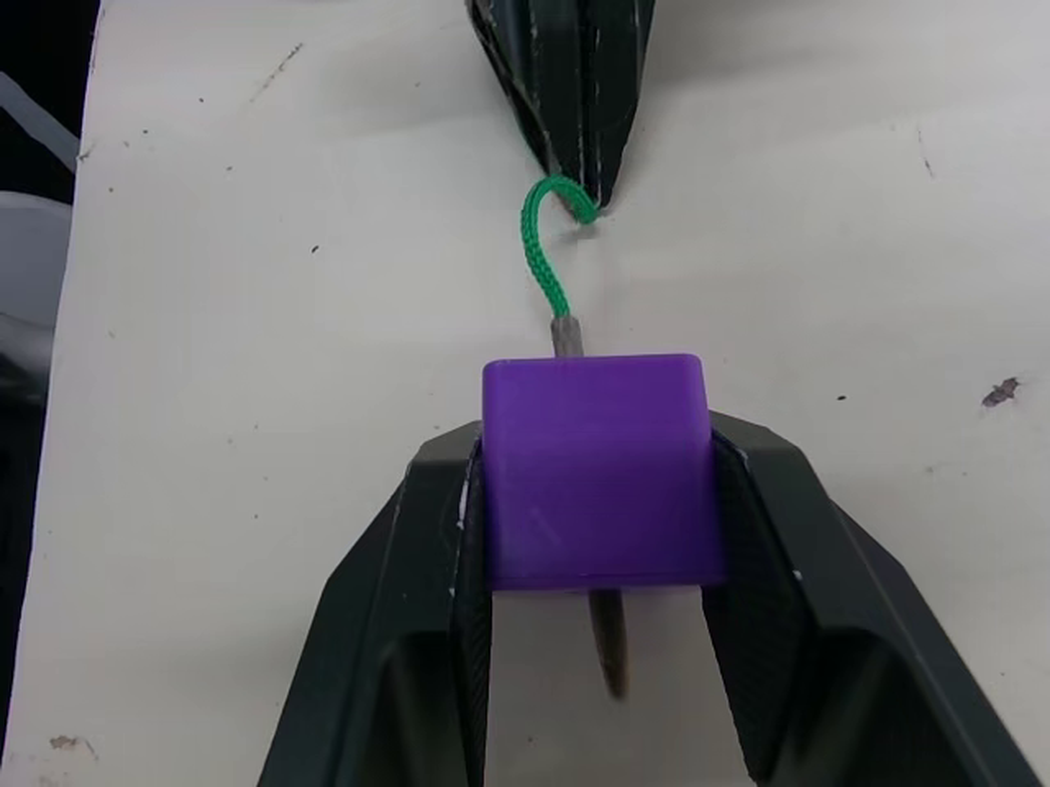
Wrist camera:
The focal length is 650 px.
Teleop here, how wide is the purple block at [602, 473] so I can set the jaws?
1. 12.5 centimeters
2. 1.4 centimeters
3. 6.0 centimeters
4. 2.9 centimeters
4. 2.9 centimeters

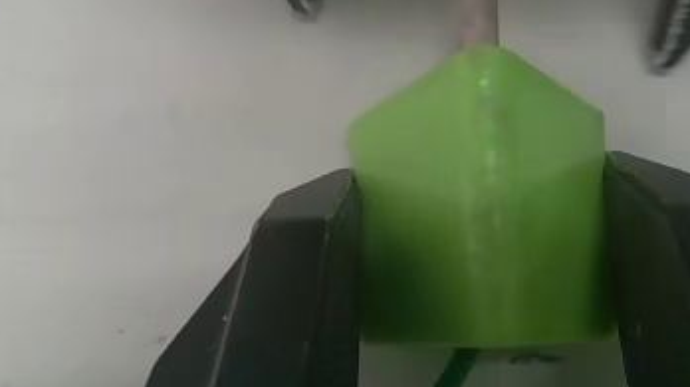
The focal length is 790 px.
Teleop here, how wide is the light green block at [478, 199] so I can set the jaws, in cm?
2.8 centimeters

